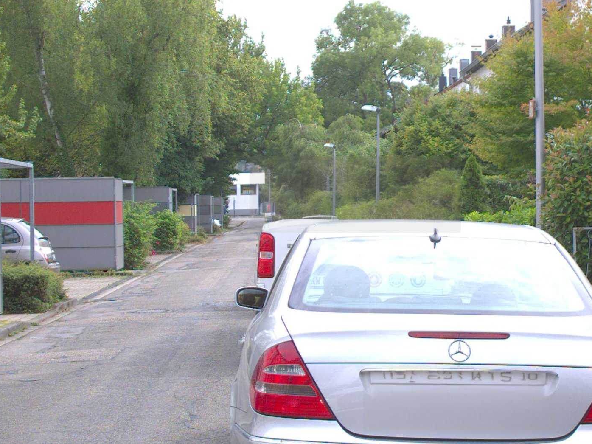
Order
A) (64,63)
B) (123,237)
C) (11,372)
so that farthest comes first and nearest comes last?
(64,63) > (123,237) > (11,372)

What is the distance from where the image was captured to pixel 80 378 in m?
13.4

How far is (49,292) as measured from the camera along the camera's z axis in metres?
22.5

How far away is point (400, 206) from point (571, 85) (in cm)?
702

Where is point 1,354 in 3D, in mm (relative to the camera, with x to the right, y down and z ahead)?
(-3283, 1462, 16304)

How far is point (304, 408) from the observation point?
18.0ft

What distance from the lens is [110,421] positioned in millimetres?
10445

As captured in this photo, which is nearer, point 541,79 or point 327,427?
point 327,427

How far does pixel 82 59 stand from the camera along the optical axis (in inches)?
1934

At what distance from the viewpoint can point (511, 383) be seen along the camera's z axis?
5.40 meters

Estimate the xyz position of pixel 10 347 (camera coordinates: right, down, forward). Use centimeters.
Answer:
(-336, 146, 1721)

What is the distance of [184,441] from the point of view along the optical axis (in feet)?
31.4

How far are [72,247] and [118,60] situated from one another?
1389 centimetres

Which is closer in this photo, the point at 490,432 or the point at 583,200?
the point at 490,432

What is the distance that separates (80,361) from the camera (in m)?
14.9

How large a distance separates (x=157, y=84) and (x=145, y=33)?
2.92 meters

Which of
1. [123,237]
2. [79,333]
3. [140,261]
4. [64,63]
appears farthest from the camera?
[64,63]

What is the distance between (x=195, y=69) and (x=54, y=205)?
59.3ft

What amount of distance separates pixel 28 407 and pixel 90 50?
39.1 meters

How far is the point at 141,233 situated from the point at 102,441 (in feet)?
94.4

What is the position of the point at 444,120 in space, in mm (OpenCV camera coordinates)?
(3627, -2458, 35512)

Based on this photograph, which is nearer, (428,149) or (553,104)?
(553,104)

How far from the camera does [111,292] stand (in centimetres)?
2816
